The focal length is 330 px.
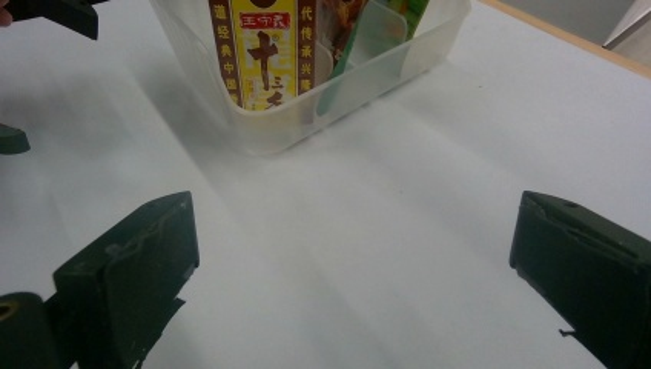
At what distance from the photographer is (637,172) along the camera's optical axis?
9.30 inches

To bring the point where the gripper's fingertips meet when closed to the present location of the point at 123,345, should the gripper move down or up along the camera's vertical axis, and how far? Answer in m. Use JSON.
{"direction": "down", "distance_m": 0.023}

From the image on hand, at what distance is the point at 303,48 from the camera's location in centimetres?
20.1

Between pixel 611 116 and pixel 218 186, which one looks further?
pixel 611 116

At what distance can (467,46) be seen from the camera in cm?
33.0

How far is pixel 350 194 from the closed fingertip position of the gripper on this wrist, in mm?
116

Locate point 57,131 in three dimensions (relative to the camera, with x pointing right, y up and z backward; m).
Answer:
(-0.210, 0.041, -0.260)

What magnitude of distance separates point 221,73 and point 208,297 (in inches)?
5.30

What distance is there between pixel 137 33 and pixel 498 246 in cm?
38.5

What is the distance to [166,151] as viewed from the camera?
0.816 feet

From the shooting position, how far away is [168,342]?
17.4cm

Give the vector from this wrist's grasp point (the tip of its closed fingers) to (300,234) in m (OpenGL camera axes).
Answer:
(-0.024, -0.025, -0.098)

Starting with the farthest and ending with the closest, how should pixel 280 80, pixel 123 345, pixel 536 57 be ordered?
pixel 536 57
pixel 280 80
pixel 123 345

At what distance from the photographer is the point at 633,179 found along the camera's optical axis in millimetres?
233

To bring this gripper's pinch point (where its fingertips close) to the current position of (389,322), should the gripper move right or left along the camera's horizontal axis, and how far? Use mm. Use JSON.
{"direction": "right", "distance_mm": 26}

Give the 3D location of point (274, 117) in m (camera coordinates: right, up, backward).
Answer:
(-0.031, 0.041, -0.205)

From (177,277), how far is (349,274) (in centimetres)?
13.2

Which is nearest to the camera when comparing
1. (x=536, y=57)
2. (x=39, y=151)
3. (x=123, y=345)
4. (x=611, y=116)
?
(x=123, y=345)

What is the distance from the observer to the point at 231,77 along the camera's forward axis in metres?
0.210

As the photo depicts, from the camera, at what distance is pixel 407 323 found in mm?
179

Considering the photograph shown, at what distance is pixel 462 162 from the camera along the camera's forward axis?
9.55 inches

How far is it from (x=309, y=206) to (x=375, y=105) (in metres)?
0.111

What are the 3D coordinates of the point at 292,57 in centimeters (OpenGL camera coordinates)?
(-2.0, 7.7, -20.4)

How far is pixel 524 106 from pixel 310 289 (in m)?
0.233

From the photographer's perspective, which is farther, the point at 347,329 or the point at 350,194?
the point at 350,194

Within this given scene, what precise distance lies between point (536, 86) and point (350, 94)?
0.177 metres

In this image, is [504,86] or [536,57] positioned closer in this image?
[504,86]
